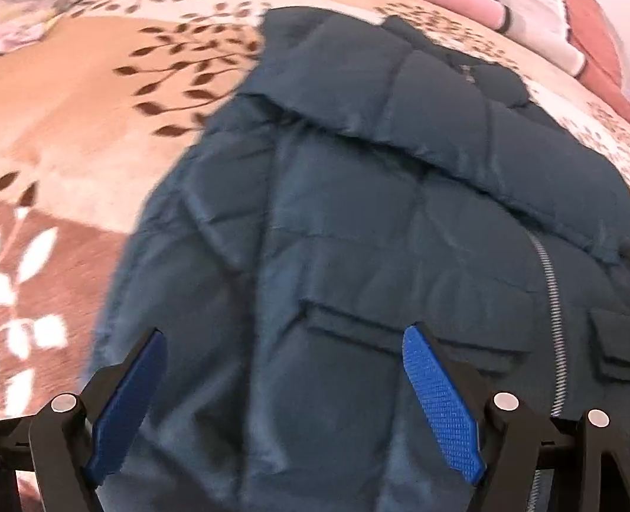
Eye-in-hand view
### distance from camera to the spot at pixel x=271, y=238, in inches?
7.7 inches

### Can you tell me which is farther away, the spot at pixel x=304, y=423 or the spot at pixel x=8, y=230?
the spot at pixel x=8, y=230

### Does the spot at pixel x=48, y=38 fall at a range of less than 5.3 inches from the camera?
nope

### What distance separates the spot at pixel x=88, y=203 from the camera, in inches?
8.0 inches

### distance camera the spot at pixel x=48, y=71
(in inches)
10.3 inches

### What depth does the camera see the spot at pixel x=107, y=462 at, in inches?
2.4 inches

